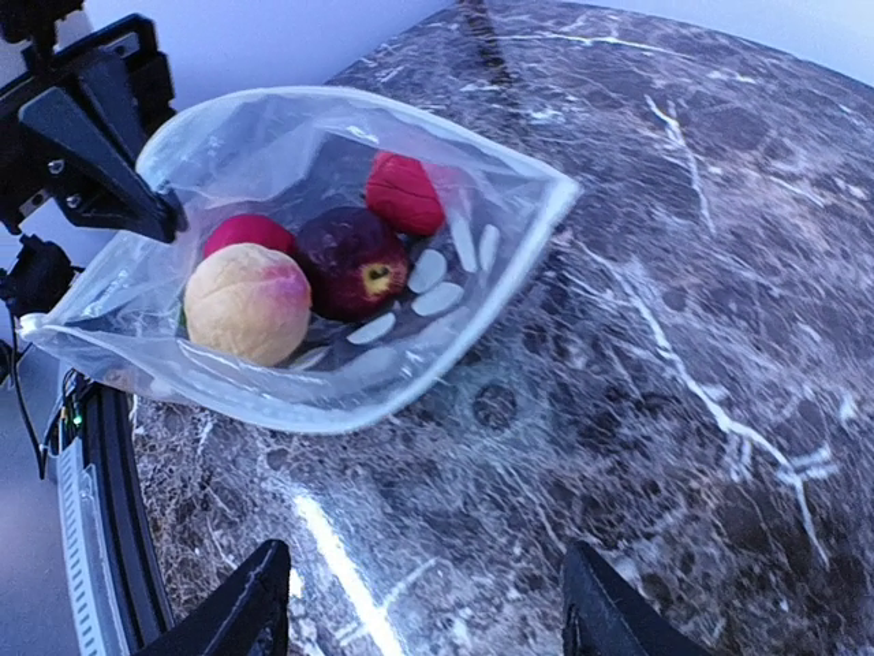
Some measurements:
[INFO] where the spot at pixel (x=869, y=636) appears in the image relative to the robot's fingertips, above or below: below
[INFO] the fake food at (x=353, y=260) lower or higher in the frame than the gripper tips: higher
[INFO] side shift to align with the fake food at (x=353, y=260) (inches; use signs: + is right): -1.7
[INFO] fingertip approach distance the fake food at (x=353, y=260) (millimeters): 198
